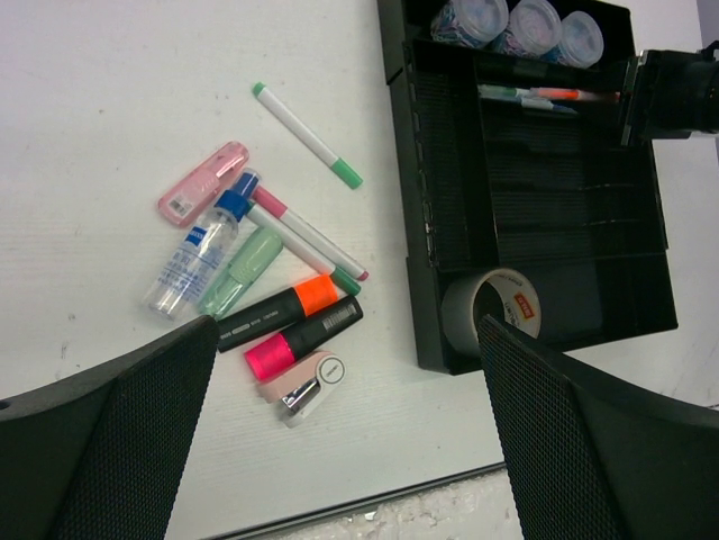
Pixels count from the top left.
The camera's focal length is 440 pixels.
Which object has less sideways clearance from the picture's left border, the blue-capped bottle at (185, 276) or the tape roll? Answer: the blue-capped bottle
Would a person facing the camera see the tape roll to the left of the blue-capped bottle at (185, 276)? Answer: yes
